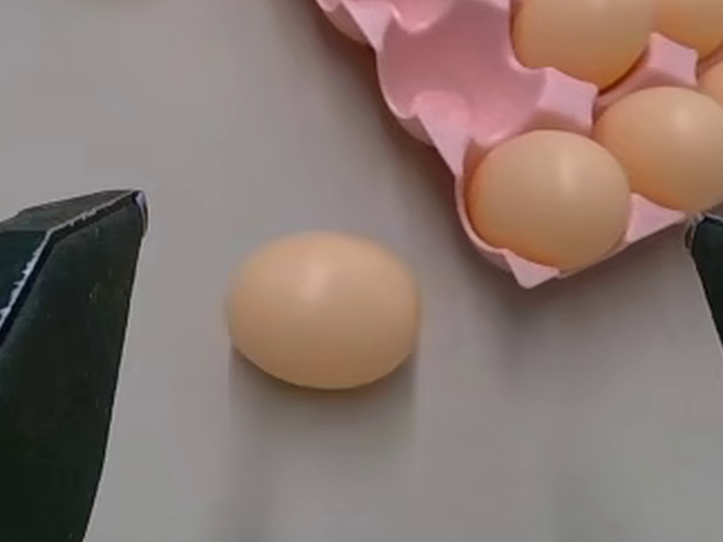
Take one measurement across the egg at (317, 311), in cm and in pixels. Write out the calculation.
Real size ≈ 4.7 cm
Edge pixels: (224, 311), (419, 311)
Size in pixels = 419 - 224 = 195 px
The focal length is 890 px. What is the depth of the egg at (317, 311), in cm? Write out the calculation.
Distance = focal length × real size / size in pixels = 890 × 4.7 / 195 = 21.5 cm
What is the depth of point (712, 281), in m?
0.10
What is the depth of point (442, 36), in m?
0.26
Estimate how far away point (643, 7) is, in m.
0.27
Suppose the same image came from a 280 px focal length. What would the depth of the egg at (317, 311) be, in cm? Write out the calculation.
Distance = focal length × real size / size in pixels = 280 × 4.7 / 195 = 6.7 cm
